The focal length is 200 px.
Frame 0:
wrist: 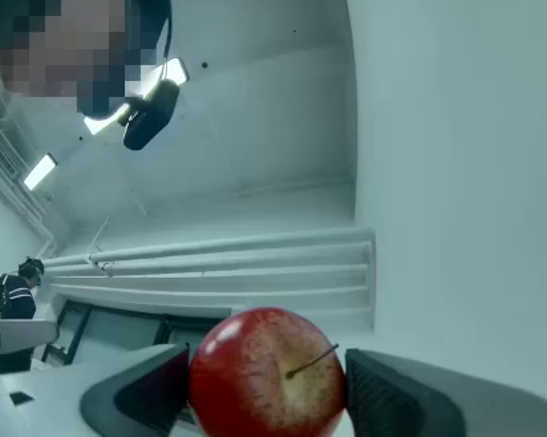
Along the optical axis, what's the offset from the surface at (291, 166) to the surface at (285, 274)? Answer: -88cm.
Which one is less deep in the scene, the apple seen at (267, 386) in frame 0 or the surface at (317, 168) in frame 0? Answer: The apple seen at (267, 386) in frame 0.
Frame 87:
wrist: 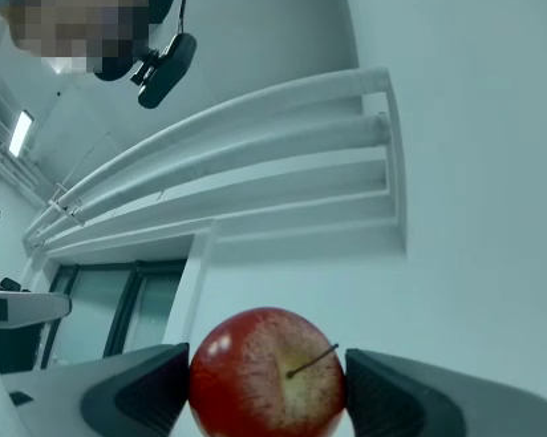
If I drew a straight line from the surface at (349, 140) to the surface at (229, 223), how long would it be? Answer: 77cm.
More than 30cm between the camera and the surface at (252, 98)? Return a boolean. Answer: True
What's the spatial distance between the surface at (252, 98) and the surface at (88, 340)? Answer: 254cm.
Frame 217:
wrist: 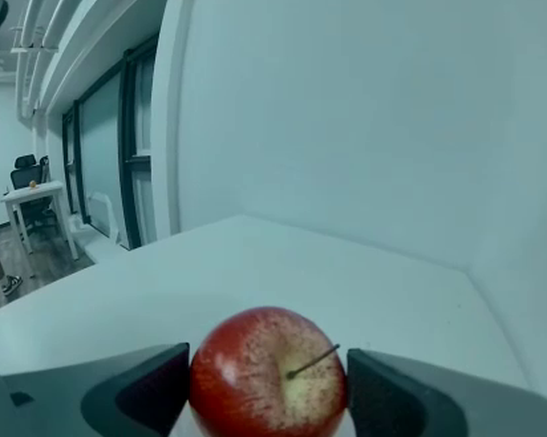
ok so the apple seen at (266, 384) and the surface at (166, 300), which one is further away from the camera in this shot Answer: The surface at (166, 300).
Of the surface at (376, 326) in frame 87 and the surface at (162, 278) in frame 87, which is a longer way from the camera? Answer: The surface at (162, 278) in frame 87.
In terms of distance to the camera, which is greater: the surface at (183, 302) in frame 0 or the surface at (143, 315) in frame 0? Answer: The surface at (143, 315) in frame 0.
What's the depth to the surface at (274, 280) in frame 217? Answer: 27cm.
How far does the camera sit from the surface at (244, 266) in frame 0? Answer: 144cm.
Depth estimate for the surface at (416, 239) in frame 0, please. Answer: 62cm.
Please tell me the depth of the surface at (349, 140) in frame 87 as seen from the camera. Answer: 82cm.
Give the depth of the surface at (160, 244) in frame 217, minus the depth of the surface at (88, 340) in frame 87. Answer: -99cm.
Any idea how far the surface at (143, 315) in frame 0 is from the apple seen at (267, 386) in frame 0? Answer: 272cm.
